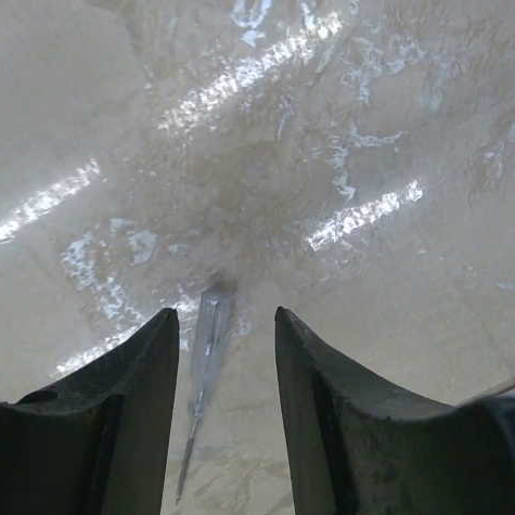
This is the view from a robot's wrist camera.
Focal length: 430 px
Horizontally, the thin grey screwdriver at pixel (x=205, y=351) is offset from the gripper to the left.
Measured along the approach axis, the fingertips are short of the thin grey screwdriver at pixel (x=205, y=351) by 2cm.
